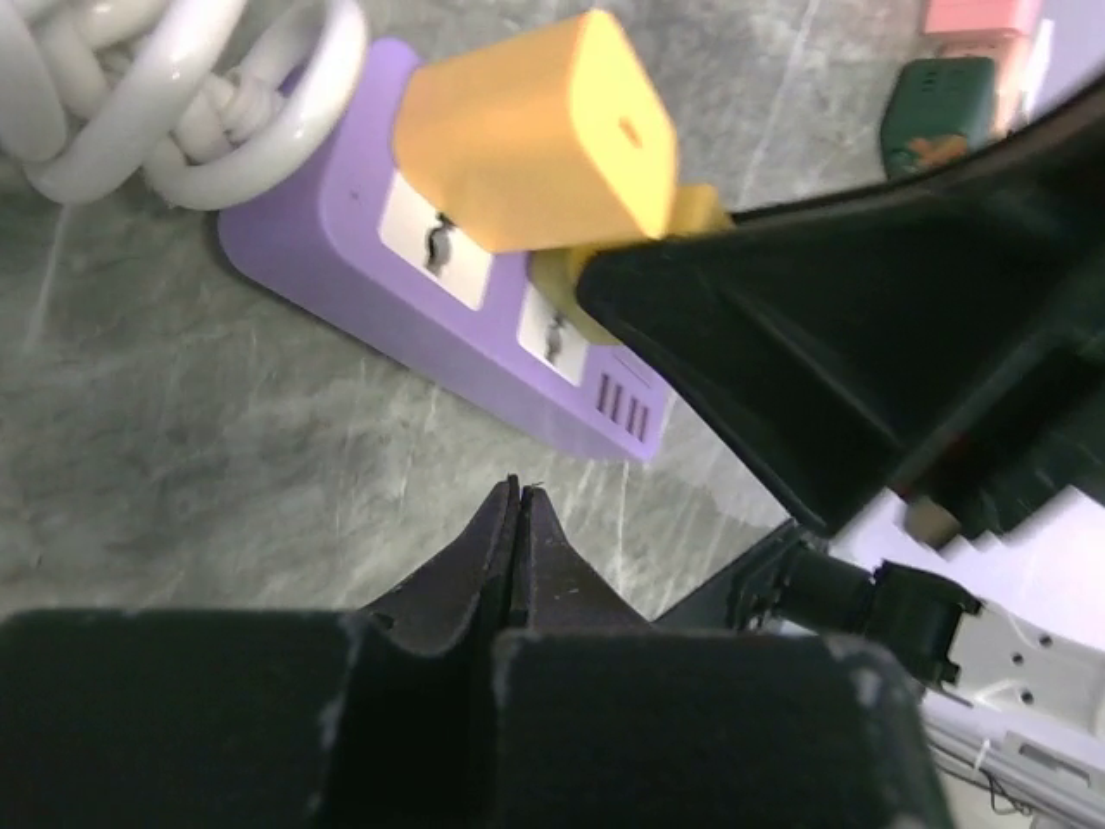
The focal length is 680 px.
- Set the gripper width for the small yellow-orange plug at (536, 137): how wide is it? Reply in plain English.
- The small yellow-orange plug at (536, 137): about 5.2 centimetres.
- The small yellow-orange plug at (536, 137) — depth? Reply in plain English.
- 11.6 centimetres, roughly.
- Depth reading at the purple power strip? Reply in plain English.
- The depth is 12.6 centimetres.
